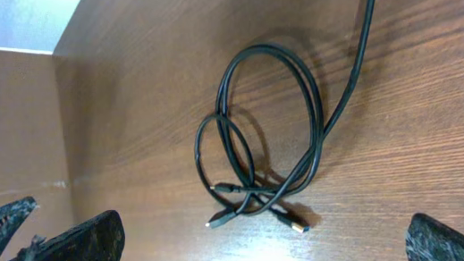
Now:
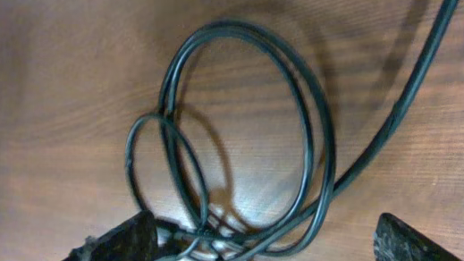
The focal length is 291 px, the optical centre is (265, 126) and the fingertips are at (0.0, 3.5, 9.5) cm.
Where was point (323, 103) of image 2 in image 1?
[315, 84]
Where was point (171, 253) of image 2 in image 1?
[231, 210]
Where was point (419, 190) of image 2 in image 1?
[380, 123]
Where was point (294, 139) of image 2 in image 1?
[304, 112]
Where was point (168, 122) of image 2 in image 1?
[222, 118]
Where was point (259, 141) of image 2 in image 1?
[282, 119]
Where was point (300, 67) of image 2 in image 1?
[301, 65]
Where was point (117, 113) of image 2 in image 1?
[187, 123]
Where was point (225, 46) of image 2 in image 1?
[256, 61]
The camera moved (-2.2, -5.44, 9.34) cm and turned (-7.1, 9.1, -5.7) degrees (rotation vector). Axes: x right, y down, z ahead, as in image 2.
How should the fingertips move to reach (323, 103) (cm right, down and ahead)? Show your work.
In image 1: (315, 84)
Lens distortion: small
With the camera's turn undone = (315, 84) rotated by (7.1, -9.1, 5.7) degrees = (275, 50)
Disparity in y = 50 - 103 = -53 px
Pixels from centre = 50 - 126 = -76 px
Depth = (focal length * move down - pixels from centre * move ahead) / disparity = (291 * (-5.44) - (-76) * 9.34) / (-53) = (-1583.04 - (-709.84)) / (-53) = -873.2 / (-53) = 16.5 cm
Right of the camera = (x - centre x) * depth / focal length = (323 - 265) * 16.5 / 291 = 3.3 cm
Down from the camera = (y - centre y) * depth / focal length = (103 - 126) * 16.5 / 291 = -1.3 cm
From the fingertips = (right, down, depth) - fingertips = (3.3, -1.3, 16.5) - (0.0, 3.5, 9.5) = (3.3, -4.8, 7.0) cm
Between the fingers? no
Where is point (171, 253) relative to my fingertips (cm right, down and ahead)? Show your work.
In image 1: (231, 210)
Lens distortion: small
With the camera's turn undone = (231, 210) rotated by (7.1, -9.1, 5.7) degrees = (178, 168)
Disparity in y = 168 - 253 = -85 px
Pixels from centre = 168 - 126 = 42 px
Depth = (focal length * move down - pixels from centre * move ahead) / disparity = (291 * (-5.44) - 42 * 9.34) / (-85) = (-1583.04 - 392.28) / (-85) = -1975.32 / (-85) = 23.2 cm
Right of the camera = (x - centre x) * depth / focal length = (171 - 265) * 23.2 / 291 = -7.5 cm
Down from the camera = (y - centre y) * depth / focal length = (253 - 126) * 23.2 / 291 = 10.1 cm
From the fingertips = (right, down, depth) - fingertips = (-7.5, 10.1, 23.2) - (0.0, 3.5, 9.5) = (-7.5, 6.6, 13.7) cm
Between the fingers? no
